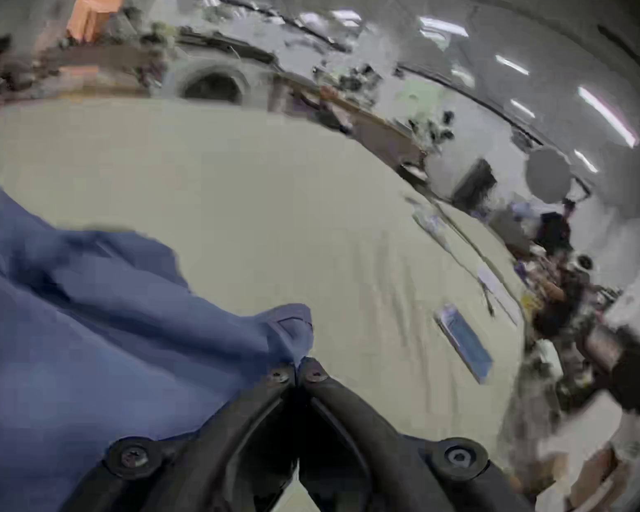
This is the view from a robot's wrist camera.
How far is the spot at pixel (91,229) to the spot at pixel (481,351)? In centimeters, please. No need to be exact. about 57cm
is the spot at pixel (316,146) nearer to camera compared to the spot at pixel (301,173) no
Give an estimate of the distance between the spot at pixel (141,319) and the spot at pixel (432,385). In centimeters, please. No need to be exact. about 30cm
